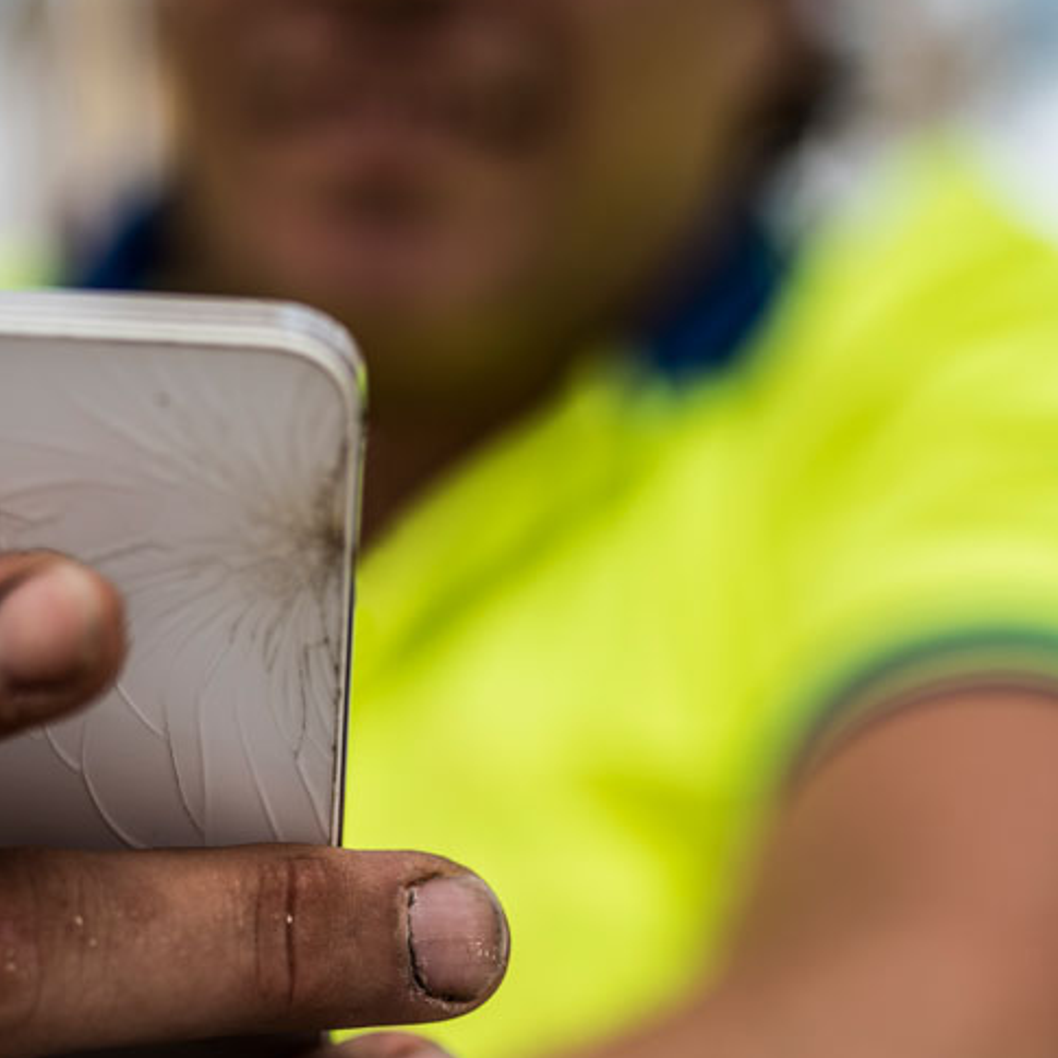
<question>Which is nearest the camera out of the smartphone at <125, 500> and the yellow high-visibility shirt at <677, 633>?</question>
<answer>Checking the smartphone at <125, 500> against the yellow high-visibility shirt at <677, 633>, the one with less depth is the smartphone.</answer>
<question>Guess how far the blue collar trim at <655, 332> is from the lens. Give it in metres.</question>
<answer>The range from the camera to the blue collar trim at <655, 332> is 0.650 m.</answer>
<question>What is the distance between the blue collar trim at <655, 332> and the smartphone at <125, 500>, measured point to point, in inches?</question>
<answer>The segment joining the blue collar trim at <655, 332> and the smartphone at <125, 500> has a length of 14.0 in.</answer>
